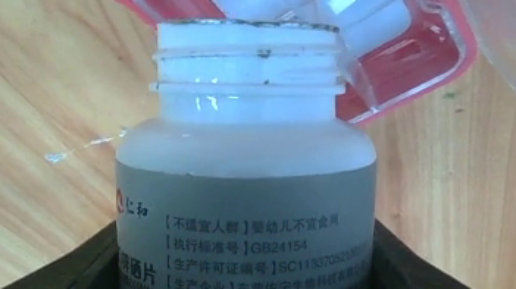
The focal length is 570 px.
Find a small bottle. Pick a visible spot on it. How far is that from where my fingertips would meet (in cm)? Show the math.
Where the fingertips would meet: at (250, 224), depth ≈ 14.9 cm
Small bottle: at (244, 188), depth ≈ 8.9 cm
Forward = object depth - fingertip depth = 8.9 - 14.9 = -6.0 cm
Right of the fingertips ≈ 0.2 cm
Down from the fingertips ≈ -1.3 cm
Straight-line distance = √(forward² + right² + down²) = √((-6.0)² + 0.2² + (-1.3)²) = 6.1 cm
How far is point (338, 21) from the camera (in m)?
0.155
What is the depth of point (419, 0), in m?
0.143
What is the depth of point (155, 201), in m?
0.094
